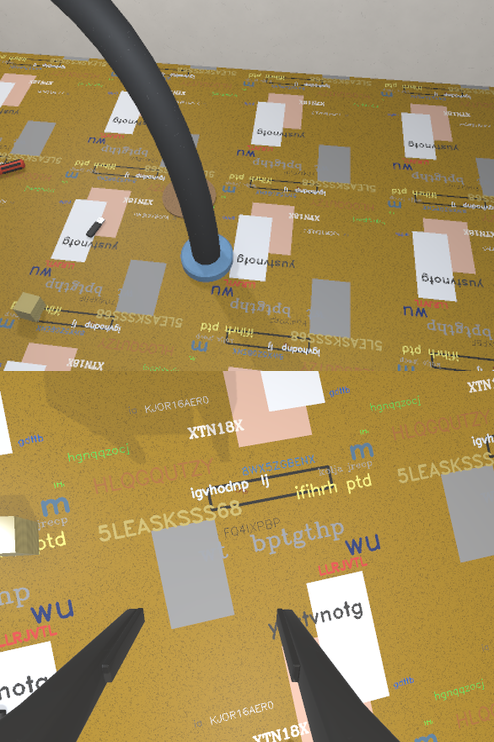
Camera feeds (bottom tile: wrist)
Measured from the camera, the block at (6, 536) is 9 inches away.
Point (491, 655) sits 12 inches from the camera.
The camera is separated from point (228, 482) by 11 inches.
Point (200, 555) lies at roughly 11 inches from the camera.
